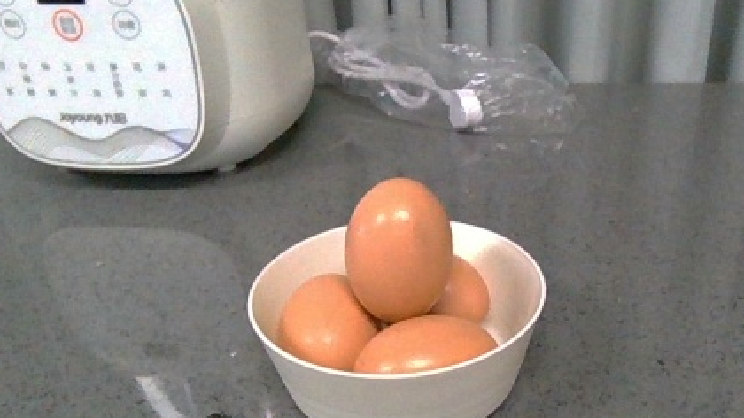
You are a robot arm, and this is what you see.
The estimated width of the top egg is 4.0 centimeters.
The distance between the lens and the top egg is 26.3 centimeters.
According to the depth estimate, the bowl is 24.9 centimeters from the camera.
